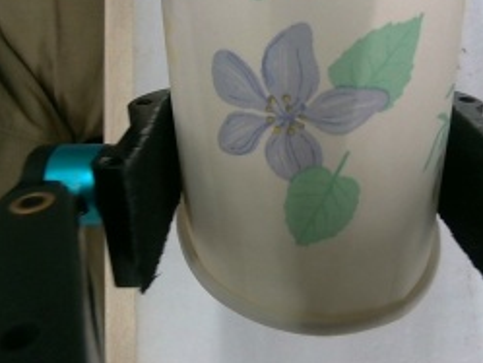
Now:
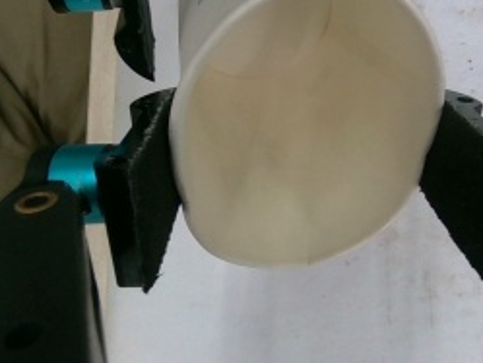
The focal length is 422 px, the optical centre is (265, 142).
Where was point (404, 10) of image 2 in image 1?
moved
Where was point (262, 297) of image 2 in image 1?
hidden
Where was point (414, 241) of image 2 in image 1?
out of view
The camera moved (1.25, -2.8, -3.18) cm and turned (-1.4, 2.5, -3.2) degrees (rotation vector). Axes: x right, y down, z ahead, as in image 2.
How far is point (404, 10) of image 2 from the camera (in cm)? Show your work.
Match in image 1: it moved, so can't triangulate
Depth ≈ 8.6 cm
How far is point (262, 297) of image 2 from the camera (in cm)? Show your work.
Match in image 1: hidden, so can't triangulate
Depth ≈ 21.1 cm
